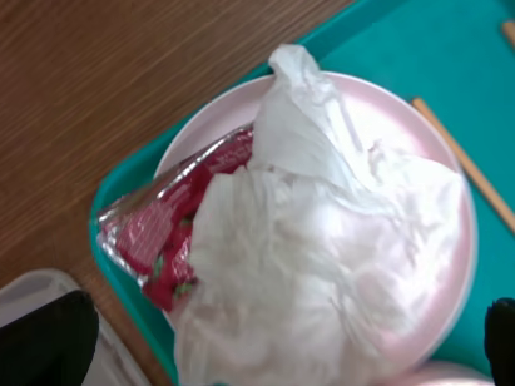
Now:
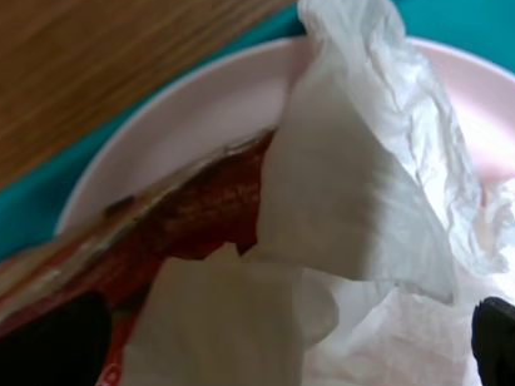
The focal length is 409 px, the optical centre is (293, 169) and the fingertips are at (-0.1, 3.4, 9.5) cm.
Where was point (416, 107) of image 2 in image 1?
[327, 102]
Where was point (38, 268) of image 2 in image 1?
[147, 192]
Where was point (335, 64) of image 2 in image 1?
[284, 83]
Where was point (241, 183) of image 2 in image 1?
[246, 142]
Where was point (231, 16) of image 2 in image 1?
[239, 67]
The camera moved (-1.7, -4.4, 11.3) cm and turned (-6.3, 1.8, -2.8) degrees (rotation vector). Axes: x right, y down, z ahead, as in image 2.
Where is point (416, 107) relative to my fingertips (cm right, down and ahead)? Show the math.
Match in image 1: (327, 102)
Lens distortion: small
Without the rotation = (327, 102) rotated by (6.3, -1.8, 2.8) degrees = (319, 56)
Parallax in x = 319 - 416 = -97 px
Pixels from centre = 319 - 293 = 26 px
Depth = (focal length * move right - pixels from centre * move ahead) / parallax = (409 * (-1.7) - 26 * 11.3) / (-97) = (-695.3 - 293.8) / (-97) = -989.1 / (-97) = 10.2 cm
Right of the camera = (x - centre x) * depth / focal length = (416 - 293) * 10.2 / 409 = 3.1 cm
Down from the camera = (y - centre y) * depth / focal length = (107 - 169) * 10.2 / 409 = -1.5 cm
Offset = (right, down, depth) - fingertips = (3.1, -1.5, 10.2) - (-0.1, 3.4, 9.5) = (3.2, -4.9, 0.7) cm
Between the fingers? no
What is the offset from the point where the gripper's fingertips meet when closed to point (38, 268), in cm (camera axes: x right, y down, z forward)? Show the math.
Match in image 1: (147, 192)
Lens distortion: small
Without the rotation = (147, 192) rotated by (6.3, -1.8, 2.8) degrees = (132, 139)
Parallax in y = 139 - 268 = -129 px
Pixels from centre = 139 - 169 = -30 px
Depth = (focal length * move down - pixels from centre * move ahead) / parallax = (409 * (-4.4) - (-30) * 11.3) / (-129) = (-1799.6 - (-339)) / (-129) = -1460.6 / (-129) = 11.3 cm
Right of the camera = (x - centre x) * depth / focal length = (38 - 293) * 11.3 / 409 = -7.0 cm
Down from the camera = (y - centre y) * depth / focal length = (268 - 169) * 11.3 / 409 = 2.7 cm
Offset = (right, down, depth) - fingertips = (-7.0, 2.7, 11.3) - (-0.1, 3.4, 9.5) = (-6.9, -0.7, 1.8) cm
Between the fingers? no
